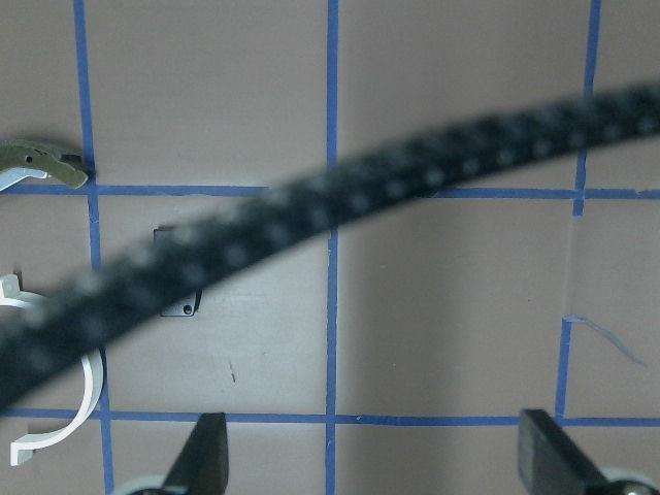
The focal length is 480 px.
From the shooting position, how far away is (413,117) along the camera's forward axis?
46.2 cm

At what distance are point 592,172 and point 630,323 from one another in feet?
0.528

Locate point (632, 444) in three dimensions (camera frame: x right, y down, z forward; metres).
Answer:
(0.321, 0.210, 0.510)

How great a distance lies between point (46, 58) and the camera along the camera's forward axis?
0.458 meters

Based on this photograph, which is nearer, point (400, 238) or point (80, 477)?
point (400, 238)

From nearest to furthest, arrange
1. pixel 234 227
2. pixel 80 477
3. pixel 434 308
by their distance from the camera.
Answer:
pixel 234 227 < pixel 434 308 < pixel 80 477

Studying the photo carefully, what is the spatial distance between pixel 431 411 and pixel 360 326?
0.396ft

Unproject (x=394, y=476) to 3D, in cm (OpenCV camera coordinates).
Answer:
(6.7, 24.7, 51.8)

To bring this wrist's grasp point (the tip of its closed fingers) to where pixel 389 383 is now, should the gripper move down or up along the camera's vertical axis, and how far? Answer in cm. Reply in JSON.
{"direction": "down", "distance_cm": 8.3}

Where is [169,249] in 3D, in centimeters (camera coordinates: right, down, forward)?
(-2.7, 0.0, 7.9)

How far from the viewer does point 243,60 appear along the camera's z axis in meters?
0.457

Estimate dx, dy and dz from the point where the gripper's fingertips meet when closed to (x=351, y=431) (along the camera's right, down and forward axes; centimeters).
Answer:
(0.7, 13.7, 35.1)

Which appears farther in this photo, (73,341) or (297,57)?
(297,57)

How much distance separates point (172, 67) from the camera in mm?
458

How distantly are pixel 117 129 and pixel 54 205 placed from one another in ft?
0.332

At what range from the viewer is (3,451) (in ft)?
1.700

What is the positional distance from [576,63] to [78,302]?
50.2 cm

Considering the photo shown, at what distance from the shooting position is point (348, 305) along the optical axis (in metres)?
0.491

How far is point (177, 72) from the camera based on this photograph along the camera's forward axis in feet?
1.506

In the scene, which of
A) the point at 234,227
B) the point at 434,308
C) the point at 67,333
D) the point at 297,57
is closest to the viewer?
the point at 67,333

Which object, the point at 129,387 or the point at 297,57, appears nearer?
the point at 297,57

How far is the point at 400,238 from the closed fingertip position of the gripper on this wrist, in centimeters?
33.1

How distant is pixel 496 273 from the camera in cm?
48.4

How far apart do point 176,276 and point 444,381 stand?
0.466 meters

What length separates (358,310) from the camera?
49.1 cm

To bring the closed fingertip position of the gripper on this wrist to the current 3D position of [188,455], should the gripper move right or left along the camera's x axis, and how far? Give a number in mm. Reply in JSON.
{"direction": "left", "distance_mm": 48}

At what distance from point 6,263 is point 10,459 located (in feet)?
0.718
